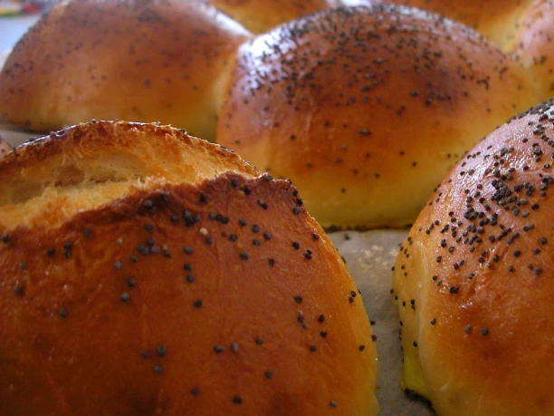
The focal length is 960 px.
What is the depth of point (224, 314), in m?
0.179
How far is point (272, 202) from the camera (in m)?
0.192
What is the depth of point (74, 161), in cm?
18.8
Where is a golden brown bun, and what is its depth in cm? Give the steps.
Pixel: (367, 109)
Edges: (220, 128), (527, 84)
Apparent size = √((527 - 220)² + (128 - 84)²) = 310 px
Actual size ≈ 8.5 cm
Distance from the camera = focal length · actual size / apparent size = 960 · 8.5 / 310 = 26.3 cm
